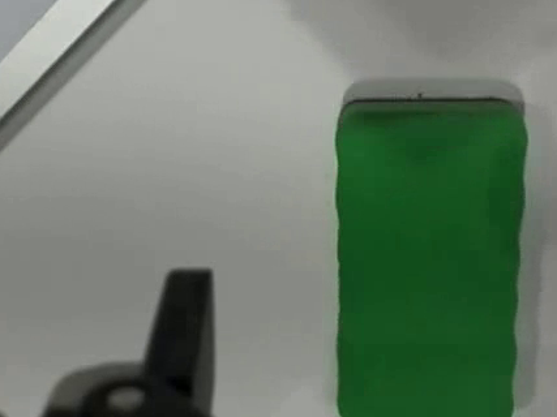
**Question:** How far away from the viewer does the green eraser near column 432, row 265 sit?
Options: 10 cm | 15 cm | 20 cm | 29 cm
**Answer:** 29 cm

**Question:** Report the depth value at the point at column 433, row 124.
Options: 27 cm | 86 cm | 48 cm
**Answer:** 27 cm

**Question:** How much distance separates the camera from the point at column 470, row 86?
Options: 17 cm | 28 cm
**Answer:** 28 cm

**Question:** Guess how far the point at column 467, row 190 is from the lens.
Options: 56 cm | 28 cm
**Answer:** 28 cm

